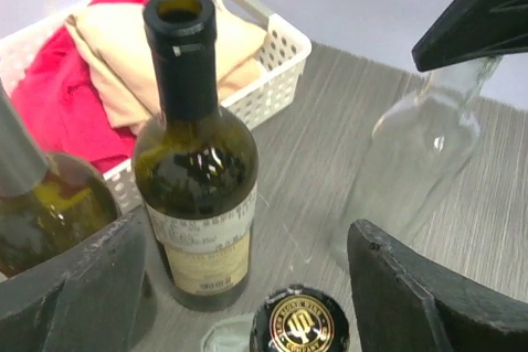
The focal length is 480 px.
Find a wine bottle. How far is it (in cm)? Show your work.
Pixel: (196, 156)
Endpoints: (134, 146), (258, 153)
Span in the image = sqrt((258 - 134)^2 + (153 - 146)^2) = 124 px
True span: about 6.9 cm
Distance = focal length * true span / span in the image = 480 * 6.9 / 124 = 26.7 cm
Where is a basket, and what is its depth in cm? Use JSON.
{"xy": [267, 95], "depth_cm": 49.0}
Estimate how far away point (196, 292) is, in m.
0.37
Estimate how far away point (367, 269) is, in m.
0.12
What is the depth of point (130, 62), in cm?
42.4
